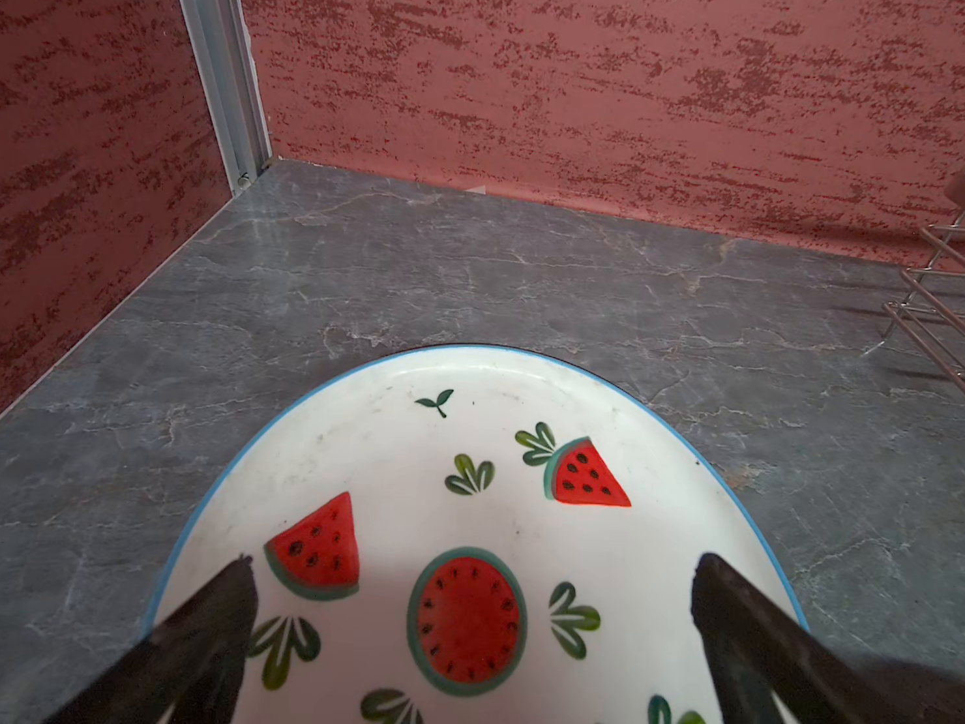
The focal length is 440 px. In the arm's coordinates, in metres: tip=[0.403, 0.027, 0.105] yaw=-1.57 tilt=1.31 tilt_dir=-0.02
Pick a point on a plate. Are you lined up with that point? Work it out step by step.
Plate: pixel (467, 510)
Where the gripper would land, going straight down: (450, 671)
Error right in the image ≈ 0.006 m
Error up in the image ≈ 0.050 m
Image right, in the arm's axes = (cos(yaw), sin(yaw)) = (cos(-1.57), sin(-1.57)) = (0.001, -1.000)
Image up, in the arm's axes = (-sin(yaw), cos(yaw)) = (1.000, 0.001)
Move = error right × image right + error up × image up = 0.006 × (0.001, -1.000) + 0.050 × (1.000, 0.001) = (0.050, -0.006) m
New position = tip + move = (0.403, 0.027) + (0.050, -0.006) = (0.453, 0.021) m
Distance to move = √(0.050² + (-0.006)²) = 0.050 m
Lined up (within 0.02 m)? 0.050 ≥ 0.02, so no
